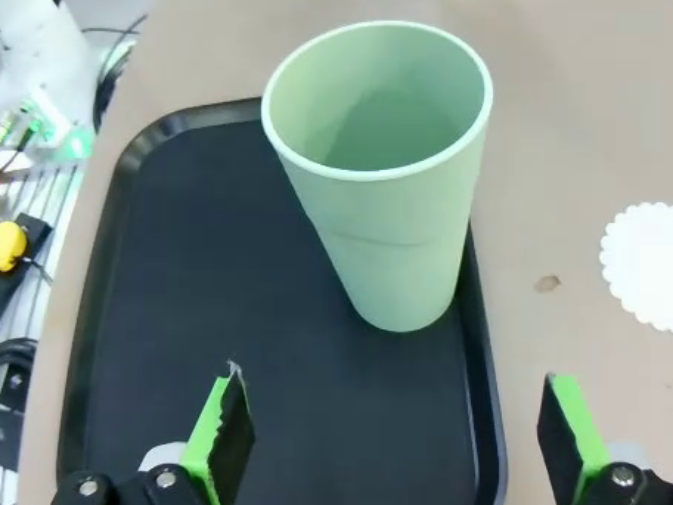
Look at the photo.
<question>How far away from the viewer does the bare doily at pixel (x=664, y=266) sit? (Unit: millimetres)</question>
<answer>about 300 mm</answer>
<question>what is distance between the bare doily at pixel (x=664, y=266) and the spot at (x=292, y=3)
(Unit: millimetres)</question>
<answer>about 425 mm</answer>
<question>camera to the spot at (x=558, y=155) distance pls
(Unit: millimetres)</question>
<answer>about 357 mm</answer>
<question>Can you estimate how far the spot at (x=558, y=155) is from the spot at (x=260, y=78)? (Unit: millimetres)</question>
<answer>about 259 mm</answer>
<question>what is distance of the spot at (x=260, y=78) to the camera
(Unit: millimetres)</question>
<answer>about 451 mm</answer>
<question>What distance is there between the spot at (x=202, y=482) and the spot at (x=551, y=76)? (Unit: millimetres)</question>
<answer>about 407 mm</answer>
<question>What's the spatial distance between the spot at (x=148, y=146) and the spot at (x=526, y=262)? (Unit: millimetres)</question>
<answer>about 308 mm</answer>
<question>Would you say the spot at (x=526, y=262) or the spot at (x=292, y=3) is farther from the camera?</question>
<answer>the spot at (x=292, y=3)</answer>
